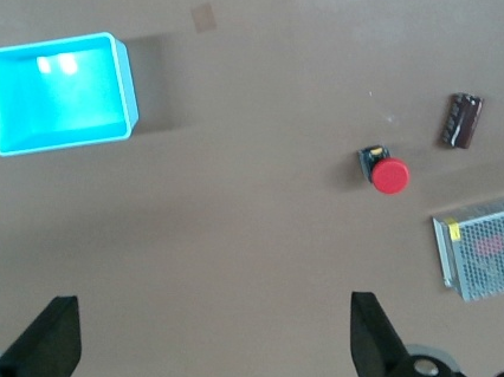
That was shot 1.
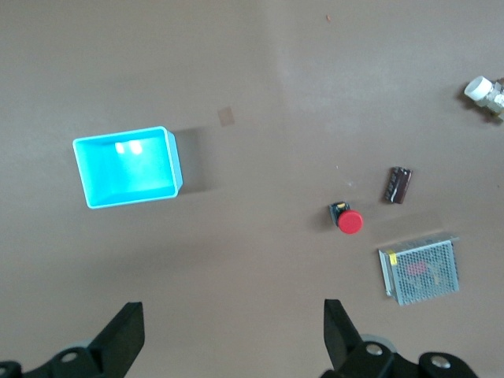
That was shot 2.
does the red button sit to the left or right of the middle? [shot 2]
right
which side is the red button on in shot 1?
right
